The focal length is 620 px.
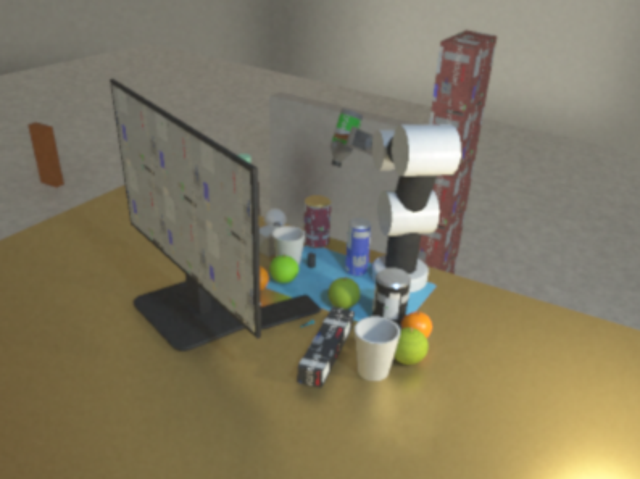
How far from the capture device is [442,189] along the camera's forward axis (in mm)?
2670

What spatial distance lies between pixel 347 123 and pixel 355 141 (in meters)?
0.144

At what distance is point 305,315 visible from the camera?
1.326 metres

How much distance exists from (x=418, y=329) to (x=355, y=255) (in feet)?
0.946

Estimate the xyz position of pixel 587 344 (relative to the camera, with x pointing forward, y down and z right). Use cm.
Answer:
(127.5, 22.5, 57.9)

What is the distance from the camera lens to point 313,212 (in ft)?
5.068

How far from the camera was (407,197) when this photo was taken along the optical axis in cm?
132.4

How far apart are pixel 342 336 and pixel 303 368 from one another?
12.9cm

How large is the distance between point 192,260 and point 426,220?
0.501 meters

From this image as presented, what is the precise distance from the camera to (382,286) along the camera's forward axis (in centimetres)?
126.1

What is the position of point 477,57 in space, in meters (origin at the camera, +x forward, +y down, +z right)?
(2.440, -0.711, 0.619)

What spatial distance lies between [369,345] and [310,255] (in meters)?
0.439

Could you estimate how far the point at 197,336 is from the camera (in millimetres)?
1246

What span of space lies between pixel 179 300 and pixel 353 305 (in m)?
0.369

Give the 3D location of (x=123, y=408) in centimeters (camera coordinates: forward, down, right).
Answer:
(107.9, 28.9, -33.3)

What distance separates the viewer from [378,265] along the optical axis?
4.813ft

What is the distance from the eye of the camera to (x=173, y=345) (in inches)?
48.03

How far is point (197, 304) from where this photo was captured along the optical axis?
1.306m
